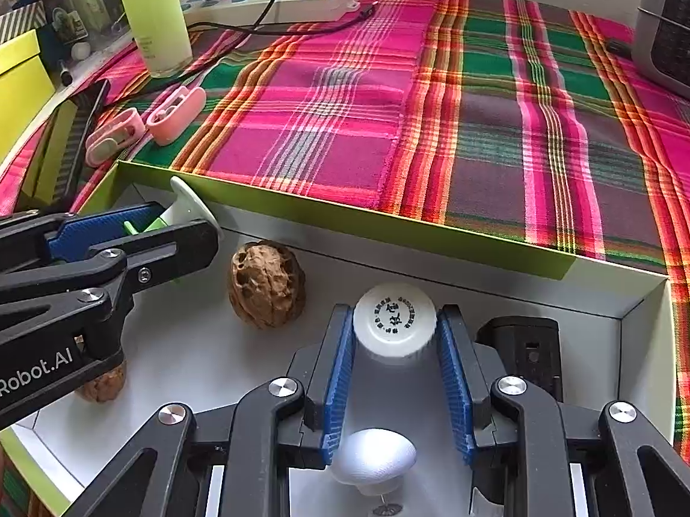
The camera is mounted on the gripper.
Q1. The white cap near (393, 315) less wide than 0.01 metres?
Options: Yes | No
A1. No

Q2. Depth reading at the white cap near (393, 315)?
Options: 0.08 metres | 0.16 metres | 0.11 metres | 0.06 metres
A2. 0.11 metres

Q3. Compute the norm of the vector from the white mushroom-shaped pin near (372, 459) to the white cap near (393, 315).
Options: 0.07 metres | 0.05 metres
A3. 0.05 metres

